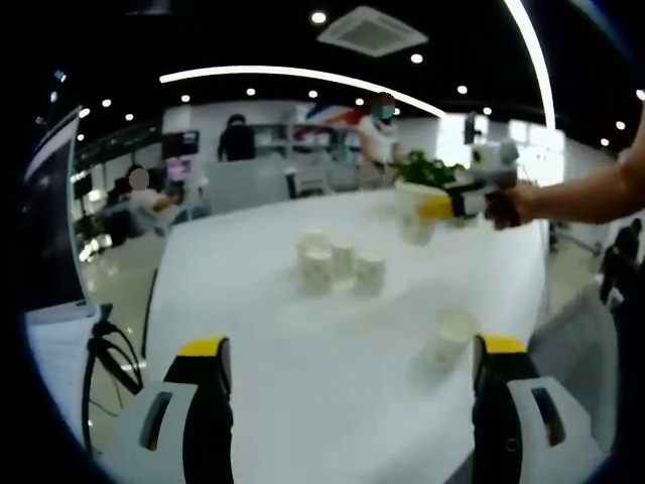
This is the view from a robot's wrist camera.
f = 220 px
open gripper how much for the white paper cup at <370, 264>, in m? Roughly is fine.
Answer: Around 0.06 m
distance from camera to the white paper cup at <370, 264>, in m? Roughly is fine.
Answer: Around 0.40 m
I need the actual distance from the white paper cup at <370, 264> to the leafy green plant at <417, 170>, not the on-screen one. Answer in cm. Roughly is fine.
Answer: Around 59 cm
